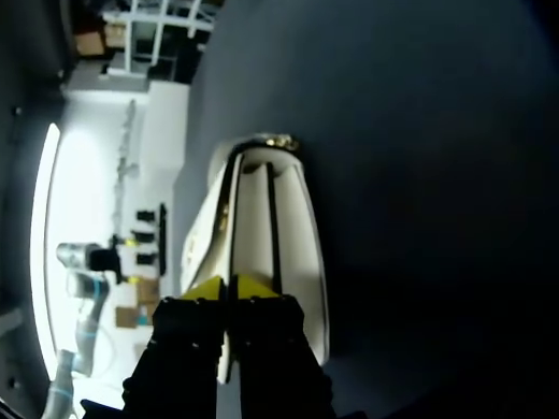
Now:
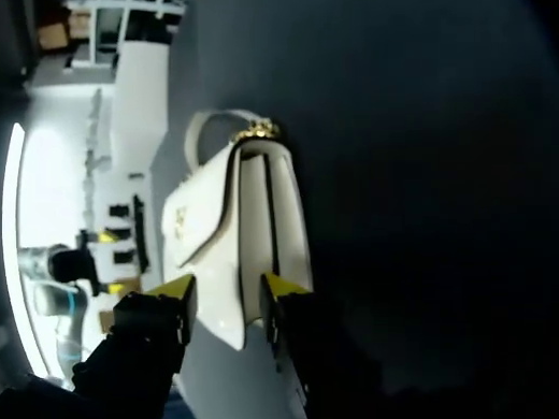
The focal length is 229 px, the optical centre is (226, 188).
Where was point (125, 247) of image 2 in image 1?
[148, 250]
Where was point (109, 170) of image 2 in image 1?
[138, 177]
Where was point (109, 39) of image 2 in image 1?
[144, 49]
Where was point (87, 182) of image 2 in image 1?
[118, 186]
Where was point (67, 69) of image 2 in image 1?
[103, 75]
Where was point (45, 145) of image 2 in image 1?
[79, 147]
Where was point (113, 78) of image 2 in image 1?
[147, 89]
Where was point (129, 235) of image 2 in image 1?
[153, 240]
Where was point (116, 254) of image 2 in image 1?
[139, 255]
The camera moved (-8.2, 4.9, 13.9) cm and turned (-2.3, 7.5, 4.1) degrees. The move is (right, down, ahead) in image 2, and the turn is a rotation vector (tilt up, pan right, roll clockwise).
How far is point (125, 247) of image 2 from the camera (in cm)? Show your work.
Same point in image 1: (148, 250)
Lens distortion: too large to triangulate
Depth by eye ≈ 234.8 cm
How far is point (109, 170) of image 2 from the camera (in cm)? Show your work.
Same point in image 1: (138, 177)
Lens distortion: too large to triangulate
Depth by eye ≈ 197.8 cm
